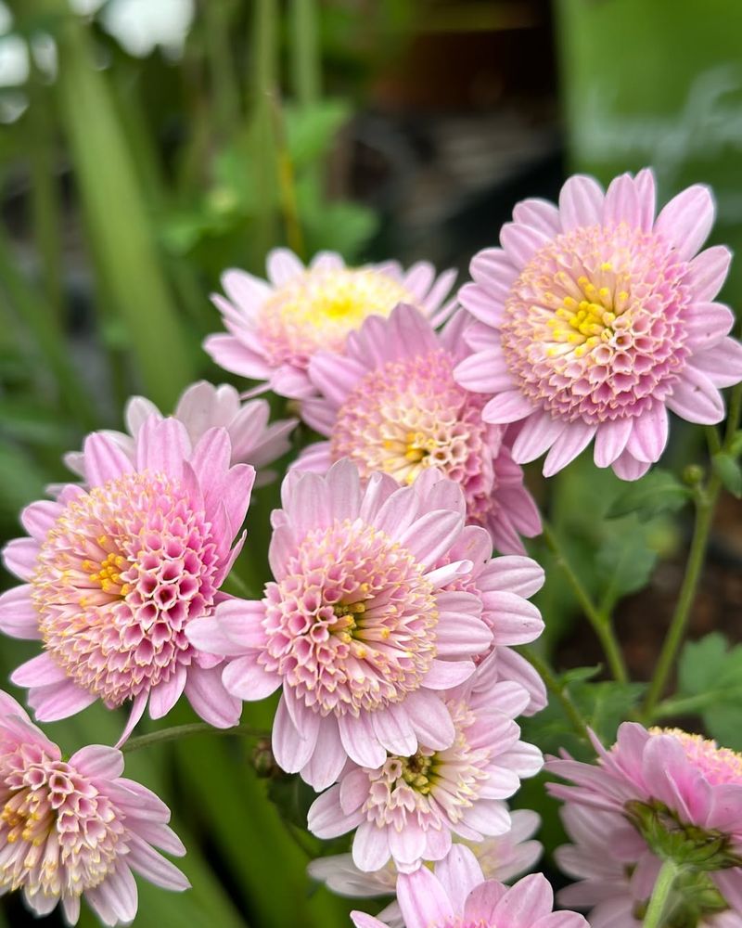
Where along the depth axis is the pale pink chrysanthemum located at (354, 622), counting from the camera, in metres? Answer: Its depth is about 0.232 metres.
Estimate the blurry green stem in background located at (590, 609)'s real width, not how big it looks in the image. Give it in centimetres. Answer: roughly 0.3 centimetres
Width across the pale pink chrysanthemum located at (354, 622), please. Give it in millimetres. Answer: 48 millimetres or so.
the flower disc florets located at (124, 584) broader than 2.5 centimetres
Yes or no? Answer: Yes
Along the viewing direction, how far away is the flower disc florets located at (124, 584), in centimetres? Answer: Roughly 23.9 centimetres.
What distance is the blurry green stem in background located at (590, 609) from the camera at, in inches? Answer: I'd estimate 10.8 inches.
